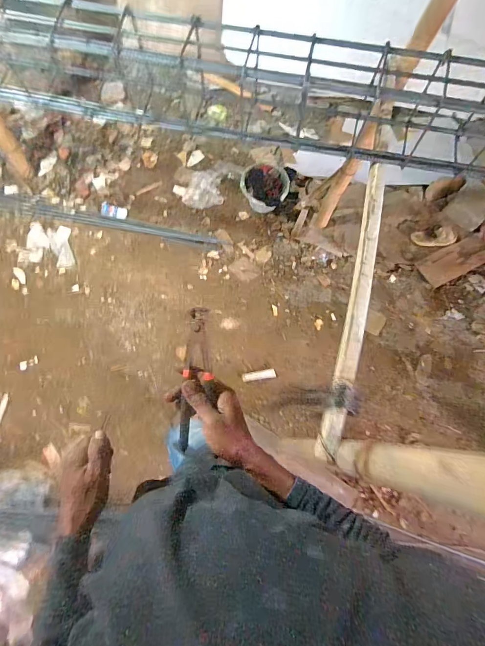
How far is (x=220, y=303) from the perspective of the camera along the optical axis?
63.12 inches

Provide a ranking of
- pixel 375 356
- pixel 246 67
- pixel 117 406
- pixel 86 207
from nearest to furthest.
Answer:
pixel 117 406 < pixel 375 356 < pixel 86 207 < pixel 246 67

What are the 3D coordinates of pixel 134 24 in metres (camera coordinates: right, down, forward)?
(-0.599, -1.652, 1.883)

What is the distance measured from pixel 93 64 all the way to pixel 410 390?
8.064ft

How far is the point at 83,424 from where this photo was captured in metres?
1.386

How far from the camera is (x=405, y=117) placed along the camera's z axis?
0.981 metres

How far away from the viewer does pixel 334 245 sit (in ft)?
5.727

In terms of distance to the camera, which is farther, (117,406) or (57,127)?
(57,127)

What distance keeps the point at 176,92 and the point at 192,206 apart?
0.764m

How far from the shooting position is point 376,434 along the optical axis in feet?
4.777

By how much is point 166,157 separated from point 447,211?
1.599 metres

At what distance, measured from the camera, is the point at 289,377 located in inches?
56.51

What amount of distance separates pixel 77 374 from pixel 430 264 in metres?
1.774

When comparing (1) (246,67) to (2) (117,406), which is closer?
(2) (117,406)

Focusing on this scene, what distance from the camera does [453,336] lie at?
163.4cm

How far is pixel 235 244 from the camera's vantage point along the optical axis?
68.63 inches

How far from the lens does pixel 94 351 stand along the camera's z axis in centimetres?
150.9

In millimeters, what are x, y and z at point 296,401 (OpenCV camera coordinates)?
(223, 328, 1420)

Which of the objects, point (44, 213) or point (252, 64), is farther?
point (252, 64)

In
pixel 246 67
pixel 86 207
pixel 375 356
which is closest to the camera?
pixel 375 356

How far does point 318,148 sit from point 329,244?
75.4cm

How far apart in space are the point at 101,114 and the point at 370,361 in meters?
1.994

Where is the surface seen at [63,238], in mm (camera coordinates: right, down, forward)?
(-877, -416, 1669)
